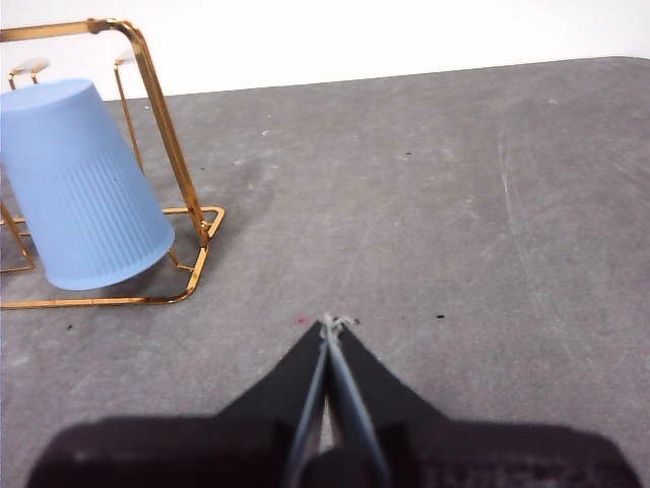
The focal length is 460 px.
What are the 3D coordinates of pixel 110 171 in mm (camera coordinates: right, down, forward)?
(-127, -40, 261)

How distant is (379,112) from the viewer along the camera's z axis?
58.5cm

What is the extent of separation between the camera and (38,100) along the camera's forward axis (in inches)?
9.35

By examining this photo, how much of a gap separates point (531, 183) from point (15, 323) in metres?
0.42

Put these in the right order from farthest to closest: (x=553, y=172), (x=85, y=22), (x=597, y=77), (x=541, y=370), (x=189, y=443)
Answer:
(x=597, y=77) > (x=553, y=172) > (x=85, y=22) > (x=541, y=370) > (x=189, y=443)

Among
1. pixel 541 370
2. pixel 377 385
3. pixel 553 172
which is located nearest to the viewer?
pixel 377 385

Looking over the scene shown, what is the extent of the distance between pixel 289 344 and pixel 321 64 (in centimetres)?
54.0

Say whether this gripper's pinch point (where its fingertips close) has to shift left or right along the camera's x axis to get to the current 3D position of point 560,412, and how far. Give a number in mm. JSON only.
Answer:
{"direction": "right", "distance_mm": 111}

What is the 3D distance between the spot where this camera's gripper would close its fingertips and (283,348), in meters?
0.16

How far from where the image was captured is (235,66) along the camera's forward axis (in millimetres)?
708

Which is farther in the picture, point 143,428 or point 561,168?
point 561,168

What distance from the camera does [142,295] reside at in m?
0.33

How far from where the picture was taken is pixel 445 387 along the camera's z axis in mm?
245

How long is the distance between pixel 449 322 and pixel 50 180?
24.0 centimetres

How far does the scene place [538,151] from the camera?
455mm

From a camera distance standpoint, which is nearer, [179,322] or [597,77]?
[179,322]

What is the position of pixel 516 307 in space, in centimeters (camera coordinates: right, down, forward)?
(11.5, 4.1, 28.8)

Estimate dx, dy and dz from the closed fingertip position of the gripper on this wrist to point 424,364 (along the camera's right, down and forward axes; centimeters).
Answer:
(5.0, 3.9, 13.6)

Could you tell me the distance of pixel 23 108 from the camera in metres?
0.23

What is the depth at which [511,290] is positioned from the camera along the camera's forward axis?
30.0 centimetres

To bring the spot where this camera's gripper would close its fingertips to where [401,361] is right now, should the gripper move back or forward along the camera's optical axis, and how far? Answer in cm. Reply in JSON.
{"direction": "forward", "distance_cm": 13.9}

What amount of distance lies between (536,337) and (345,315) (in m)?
0.11

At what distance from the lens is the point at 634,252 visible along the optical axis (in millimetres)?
319

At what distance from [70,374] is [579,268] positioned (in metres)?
0.33

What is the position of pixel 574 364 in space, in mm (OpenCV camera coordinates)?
(131, 66, 250)

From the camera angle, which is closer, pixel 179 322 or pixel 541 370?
pixel 541 370

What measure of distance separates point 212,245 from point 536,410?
261mm
